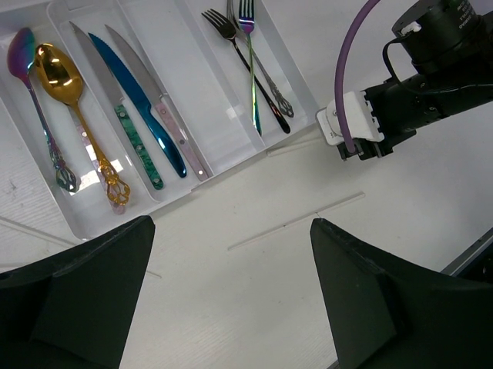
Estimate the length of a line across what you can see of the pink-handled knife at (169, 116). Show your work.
Real size ≈ 21.6 cm
Endpoints: (120, 35), (207, 178)
Apparent size = √((207 - 120)² + (178 - 35)²) = 167 px
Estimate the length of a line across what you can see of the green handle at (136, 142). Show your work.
Real size ≈ 11.5 cm
Endpoints: (117, 105), (160, 188)
Apparent size = √((160 - 117)² + (188 - 105)²) = 93 px
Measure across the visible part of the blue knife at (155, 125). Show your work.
Real size ≈ 20.3 cm
Endpoints: (99, 38), (186, 173)
Apparent size = √((186 - 99)² + (173 - 38)²) = 161 px
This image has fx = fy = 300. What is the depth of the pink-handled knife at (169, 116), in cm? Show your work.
Depth = focal length · real size / apparent size = 300 · 21.6 / 167 = 38.8 cm
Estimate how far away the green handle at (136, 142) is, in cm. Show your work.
Depth = focal length · real size / apparent size = 300 · 11.5 / 93 = 37.1 cm
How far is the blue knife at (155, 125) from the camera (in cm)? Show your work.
Depth = focal length · real size / apparent size = 300 · 20.3 / 161 = 37.8 cm
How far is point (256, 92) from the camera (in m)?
0.434
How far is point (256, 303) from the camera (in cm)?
40.6
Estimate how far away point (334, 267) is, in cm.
11.6
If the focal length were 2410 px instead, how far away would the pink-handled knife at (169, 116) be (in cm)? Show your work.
Depth = focal length · real size / apparent size = 2410 · 21.6 / 167 = 311.7 cm
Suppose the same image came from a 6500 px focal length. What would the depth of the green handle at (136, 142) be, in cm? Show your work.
Depth = focal length · real size / apparent size = 6500 · 11.5 / 93 = 803.8 cm
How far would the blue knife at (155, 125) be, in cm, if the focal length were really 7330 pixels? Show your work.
Depth = focal length · real size / apparent size = 7330 · 20.3 / 161 = 924.2 cm
